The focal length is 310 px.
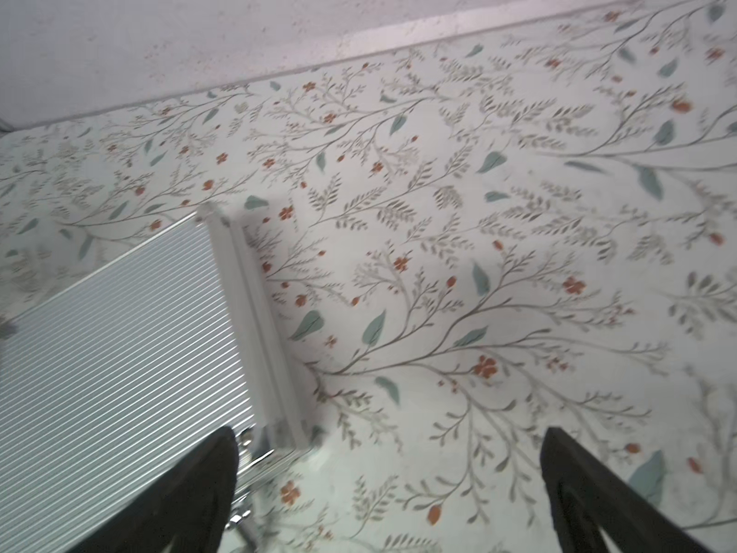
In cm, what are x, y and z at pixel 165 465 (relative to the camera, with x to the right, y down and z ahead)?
(-12.3, 10.7, 19.9)

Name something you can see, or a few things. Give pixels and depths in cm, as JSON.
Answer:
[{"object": "case", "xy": [114, 364], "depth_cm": 24.6}]

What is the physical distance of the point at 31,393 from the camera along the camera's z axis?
0.832 feet

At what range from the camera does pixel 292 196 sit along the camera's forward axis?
1.145 feet

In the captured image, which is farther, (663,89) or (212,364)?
(663,89)

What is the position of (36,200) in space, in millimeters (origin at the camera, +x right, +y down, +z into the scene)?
(-485, -104, 487)

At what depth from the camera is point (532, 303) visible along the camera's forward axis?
0.761 ft

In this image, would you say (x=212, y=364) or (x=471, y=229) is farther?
(x=471, y=229)

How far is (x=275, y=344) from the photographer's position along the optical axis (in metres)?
0.25

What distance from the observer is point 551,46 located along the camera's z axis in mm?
338

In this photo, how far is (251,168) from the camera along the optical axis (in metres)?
0.39

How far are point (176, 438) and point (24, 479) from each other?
0.371ft

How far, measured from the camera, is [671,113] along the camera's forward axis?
0.863 feet

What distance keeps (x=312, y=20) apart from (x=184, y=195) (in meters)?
0.28

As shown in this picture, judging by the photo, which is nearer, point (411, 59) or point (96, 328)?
point (96, 328)

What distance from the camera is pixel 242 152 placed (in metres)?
0.41

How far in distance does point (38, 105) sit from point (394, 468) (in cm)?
84.1

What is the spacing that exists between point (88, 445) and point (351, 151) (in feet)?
1.05
